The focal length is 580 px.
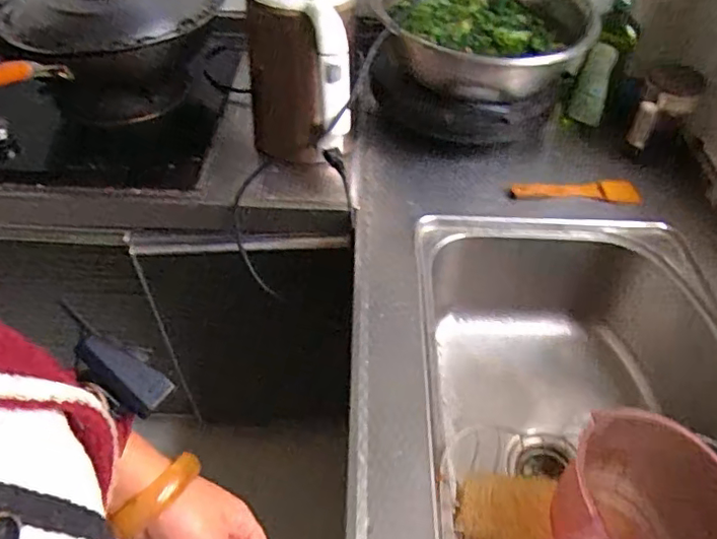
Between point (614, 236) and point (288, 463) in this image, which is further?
point (288, 463)

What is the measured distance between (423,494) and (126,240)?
58.4 centimetres

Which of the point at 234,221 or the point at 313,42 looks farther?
the point at 234,221

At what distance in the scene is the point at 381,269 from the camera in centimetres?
75.8

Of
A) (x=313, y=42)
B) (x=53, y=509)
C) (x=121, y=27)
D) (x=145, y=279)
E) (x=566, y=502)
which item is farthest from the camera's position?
(x=145, y=279)

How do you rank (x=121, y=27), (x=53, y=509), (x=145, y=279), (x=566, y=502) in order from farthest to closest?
1. (x=145, y=279)
2. (x=121, y=27)
3. (x=566, y=502)
4. (x=53, y=509)

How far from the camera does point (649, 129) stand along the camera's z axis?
89.6 centimetres

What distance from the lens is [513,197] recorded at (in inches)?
34.16

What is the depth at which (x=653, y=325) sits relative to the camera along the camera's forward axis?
853mm

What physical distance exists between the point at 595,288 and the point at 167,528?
27.01 inches

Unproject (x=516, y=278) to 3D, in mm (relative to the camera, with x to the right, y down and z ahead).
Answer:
(246, 13, 895)

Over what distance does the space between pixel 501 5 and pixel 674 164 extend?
0.388m

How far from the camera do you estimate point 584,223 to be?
85.3cm

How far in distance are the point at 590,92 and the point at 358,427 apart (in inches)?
28.61

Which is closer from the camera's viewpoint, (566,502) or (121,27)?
(566,502)

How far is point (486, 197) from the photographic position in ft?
2.832

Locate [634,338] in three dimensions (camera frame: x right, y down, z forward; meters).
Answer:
(0.422, 0.104, 0.879)

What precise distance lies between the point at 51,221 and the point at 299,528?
1.922 ft

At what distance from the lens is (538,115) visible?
911 millimetres

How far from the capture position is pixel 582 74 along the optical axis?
3.186ft

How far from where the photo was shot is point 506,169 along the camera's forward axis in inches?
35.91

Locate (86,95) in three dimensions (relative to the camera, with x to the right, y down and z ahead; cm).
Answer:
(-42.7, -27.5, 92.6)

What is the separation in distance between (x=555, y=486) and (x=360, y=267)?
1.121 feet
